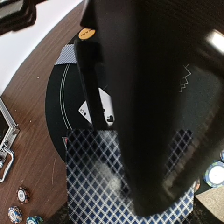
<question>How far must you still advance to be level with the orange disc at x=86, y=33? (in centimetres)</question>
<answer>35.5 centimetres</answer>
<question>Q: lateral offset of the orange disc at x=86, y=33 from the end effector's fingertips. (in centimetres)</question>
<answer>left: 12.3 centimetres</answer>
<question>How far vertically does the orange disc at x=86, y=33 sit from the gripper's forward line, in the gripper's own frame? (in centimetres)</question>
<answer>up: 13.5 centimetres</answer>
